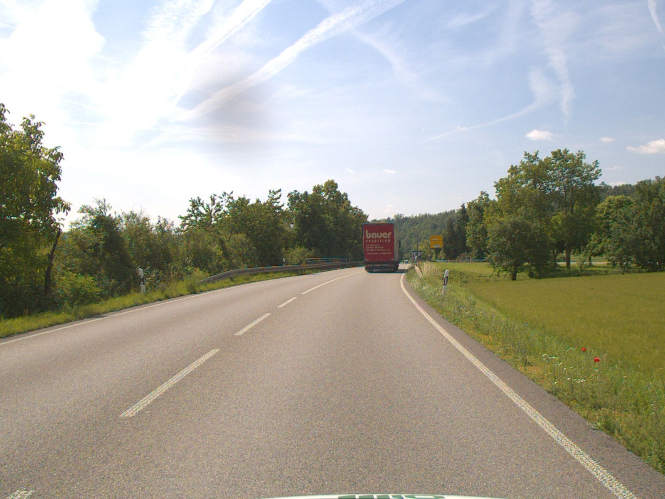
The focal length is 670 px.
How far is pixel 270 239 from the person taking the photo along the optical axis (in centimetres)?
5636

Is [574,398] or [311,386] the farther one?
[311,386]

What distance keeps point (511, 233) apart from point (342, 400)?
6369 centimetres

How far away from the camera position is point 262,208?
55.7 metres

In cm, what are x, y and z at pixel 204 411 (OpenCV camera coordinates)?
(-120, 146, 638)

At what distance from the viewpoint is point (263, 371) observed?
333 inches

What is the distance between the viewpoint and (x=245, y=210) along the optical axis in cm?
5594

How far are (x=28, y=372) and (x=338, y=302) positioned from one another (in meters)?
12.1

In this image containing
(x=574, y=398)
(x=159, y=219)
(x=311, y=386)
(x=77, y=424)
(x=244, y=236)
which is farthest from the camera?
(x=244, y=236)

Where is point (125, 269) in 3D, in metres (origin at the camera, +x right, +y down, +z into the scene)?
(-8.46, 0.78, 27.79)

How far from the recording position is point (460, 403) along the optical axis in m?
6.74

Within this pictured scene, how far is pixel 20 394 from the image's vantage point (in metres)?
7.21

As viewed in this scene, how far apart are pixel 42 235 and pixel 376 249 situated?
35778 millimetres

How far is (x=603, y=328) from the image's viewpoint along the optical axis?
70.6ft

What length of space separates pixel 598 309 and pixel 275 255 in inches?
1314

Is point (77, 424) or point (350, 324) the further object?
point (350, 324)

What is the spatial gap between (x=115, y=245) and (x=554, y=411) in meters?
23.8

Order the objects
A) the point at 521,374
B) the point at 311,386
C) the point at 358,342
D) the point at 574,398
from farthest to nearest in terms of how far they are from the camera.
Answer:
the point at 358,342
the point at 521,374
the point at 311,386
the point at 574,398

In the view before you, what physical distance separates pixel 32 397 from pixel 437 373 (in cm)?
458

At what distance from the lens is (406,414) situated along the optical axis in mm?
6205

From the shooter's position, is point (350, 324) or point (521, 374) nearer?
point (521, 374)

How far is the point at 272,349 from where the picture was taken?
10213 millimetres

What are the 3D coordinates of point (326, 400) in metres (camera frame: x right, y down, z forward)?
(-0.06, 1.45, 6.79)
